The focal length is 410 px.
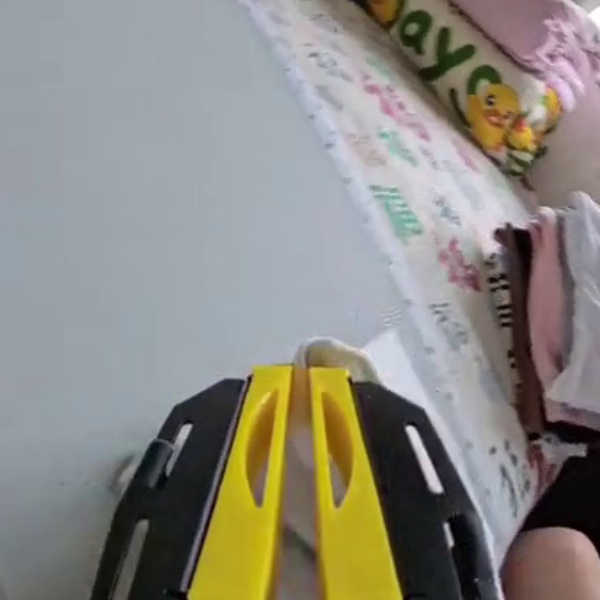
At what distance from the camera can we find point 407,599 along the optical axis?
0.179 feet

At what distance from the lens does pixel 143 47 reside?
1.396ft

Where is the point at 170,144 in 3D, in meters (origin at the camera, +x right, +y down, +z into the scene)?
(-0.121, -0.149, 0.364)

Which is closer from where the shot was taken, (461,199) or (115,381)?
(115,381)

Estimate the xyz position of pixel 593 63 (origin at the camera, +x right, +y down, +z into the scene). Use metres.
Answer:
(0.976, -0.840, 1.054)

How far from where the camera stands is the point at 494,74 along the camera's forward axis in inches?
42.12

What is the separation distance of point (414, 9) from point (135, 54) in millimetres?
1187

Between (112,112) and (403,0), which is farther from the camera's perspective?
(403,0)

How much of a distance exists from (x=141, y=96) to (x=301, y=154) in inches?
7.98

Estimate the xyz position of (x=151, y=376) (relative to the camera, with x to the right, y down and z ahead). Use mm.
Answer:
(-95, 47, 247)

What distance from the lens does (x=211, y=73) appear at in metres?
0.48

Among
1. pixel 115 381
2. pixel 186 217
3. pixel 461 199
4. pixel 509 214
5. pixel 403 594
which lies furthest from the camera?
pixel 509 214

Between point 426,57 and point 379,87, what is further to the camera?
point 426,57

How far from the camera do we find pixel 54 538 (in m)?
0.16

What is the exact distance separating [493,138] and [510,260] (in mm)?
731

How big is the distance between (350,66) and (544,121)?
801 millimetres

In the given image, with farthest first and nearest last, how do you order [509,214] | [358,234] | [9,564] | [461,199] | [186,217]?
[509,214], [461,199], [358,234], [186,217], [9,564]

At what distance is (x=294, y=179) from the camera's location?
0.46m

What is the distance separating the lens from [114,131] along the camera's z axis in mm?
331

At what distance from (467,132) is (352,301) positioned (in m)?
1.16

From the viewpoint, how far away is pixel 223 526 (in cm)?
6.8

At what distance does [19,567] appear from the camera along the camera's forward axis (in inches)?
5.74

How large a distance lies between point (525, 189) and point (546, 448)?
1261 mm
